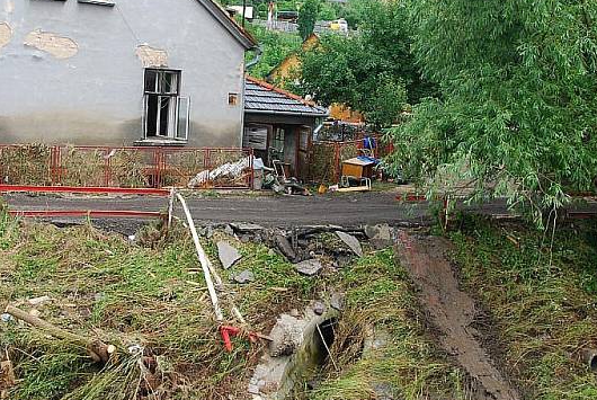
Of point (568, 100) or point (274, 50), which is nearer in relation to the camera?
point (568, 100)

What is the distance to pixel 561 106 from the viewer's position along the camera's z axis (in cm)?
1233

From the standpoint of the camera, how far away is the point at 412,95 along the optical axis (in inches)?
1001

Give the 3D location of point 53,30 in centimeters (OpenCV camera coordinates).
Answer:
(-553, -381, 1763)

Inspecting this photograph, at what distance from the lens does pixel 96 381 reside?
352 inches

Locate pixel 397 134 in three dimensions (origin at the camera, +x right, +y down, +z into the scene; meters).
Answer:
(1.60, -1.07, 13.09)

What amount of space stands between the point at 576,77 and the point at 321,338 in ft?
17.7

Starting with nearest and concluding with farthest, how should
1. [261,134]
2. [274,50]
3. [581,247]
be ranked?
[581,247], [261,134], [274,50]

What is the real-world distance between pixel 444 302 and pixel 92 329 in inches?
221

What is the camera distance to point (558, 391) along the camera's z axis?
1158 centimetres

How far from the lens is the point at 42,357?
8.95 metres

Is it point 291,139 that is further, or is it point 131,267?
point 291,139

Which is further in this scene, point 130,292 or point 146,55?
point 146,55

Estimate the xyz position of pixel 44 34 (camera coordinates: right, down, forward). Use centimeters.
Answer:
(-571, -372, 1753)

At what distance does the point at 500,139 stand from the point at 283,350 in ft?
13.9

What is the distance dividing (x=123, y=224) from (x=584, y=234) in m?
8.24

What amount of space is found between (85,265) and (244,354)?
2.83 m

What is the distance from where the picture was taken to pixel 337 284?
1280 centimetres

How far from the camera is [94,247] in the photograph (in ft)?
39.6

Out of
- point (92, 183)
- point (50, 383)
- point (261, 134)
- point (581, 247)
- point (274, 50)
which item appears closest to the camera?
point (50, 383)

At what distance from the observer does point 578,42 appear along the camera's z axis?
11568 millimetres

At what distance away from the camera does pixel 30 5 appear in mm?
17265

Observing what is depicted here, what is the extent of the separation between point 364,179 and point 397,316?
358 inches
